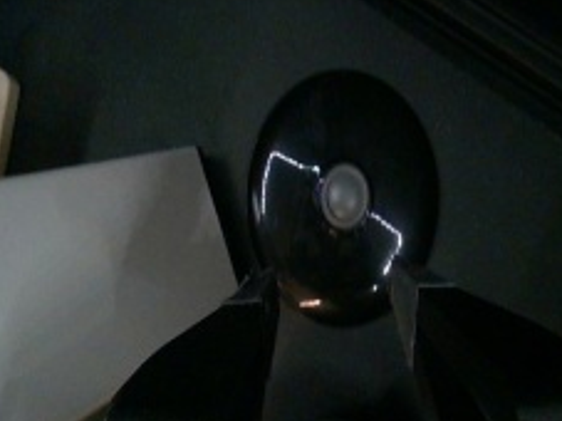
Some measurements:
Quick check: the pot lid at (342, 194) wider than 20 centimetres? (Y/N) N.
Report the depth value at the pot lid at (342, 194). 243 millimetres.
